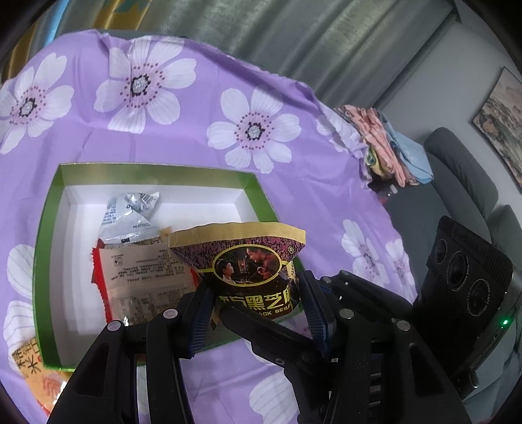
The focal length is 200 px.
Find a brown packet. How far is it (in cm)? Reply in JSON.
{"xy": [245, 259], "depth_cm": 9.7}
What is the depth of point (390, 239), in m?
0.64
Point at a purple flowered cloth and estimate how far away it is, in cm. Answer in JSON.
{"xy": [318, 174], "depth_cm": 53.5}
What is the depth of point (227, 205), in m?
0.32
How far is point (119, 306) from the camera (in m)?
0.11
